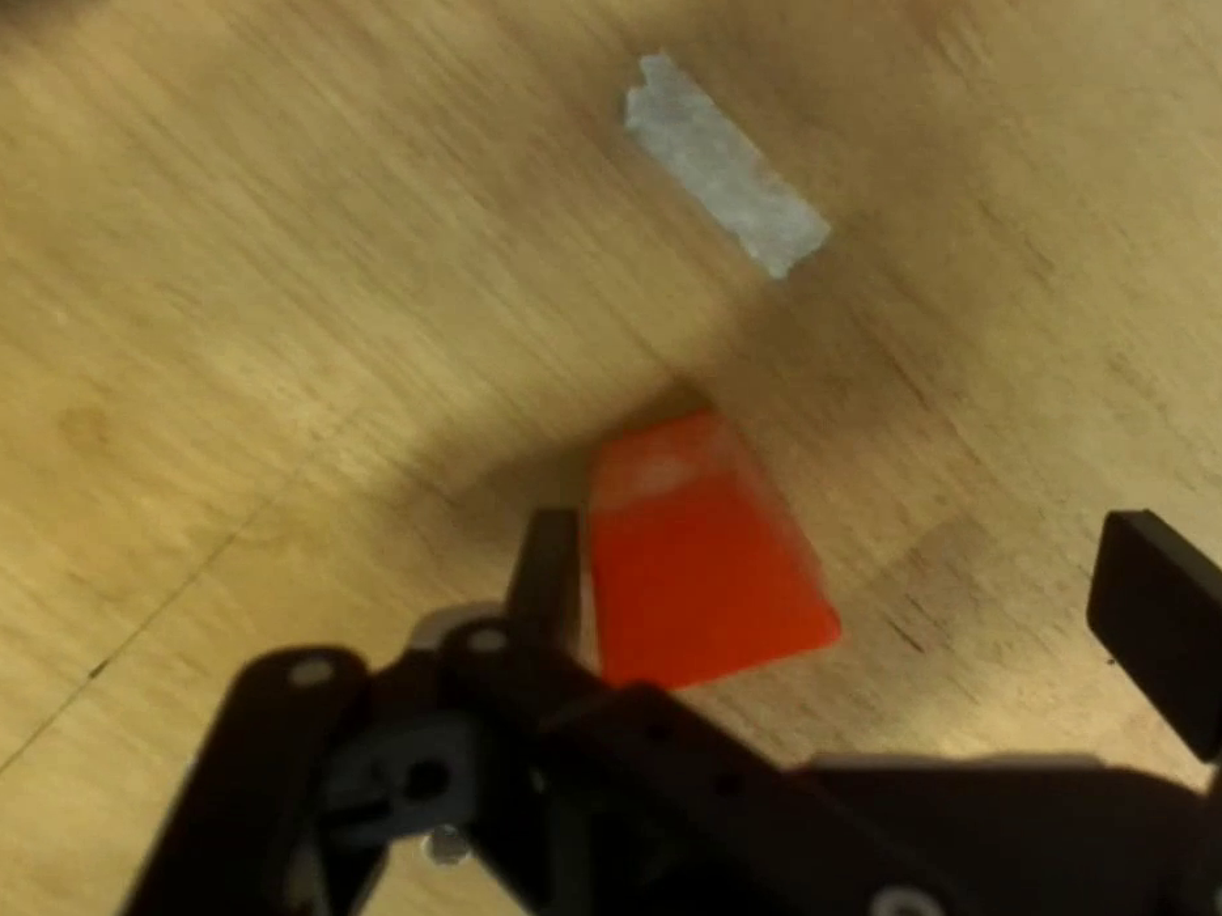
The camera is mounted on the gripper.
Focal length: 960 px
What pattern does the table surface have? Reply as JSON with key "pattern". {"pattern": "wood grain"}
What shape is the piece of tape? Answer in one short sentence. It is a narrow rectangle with ragged ends.
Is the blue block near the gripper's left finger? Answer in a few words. The block is red, not blue.
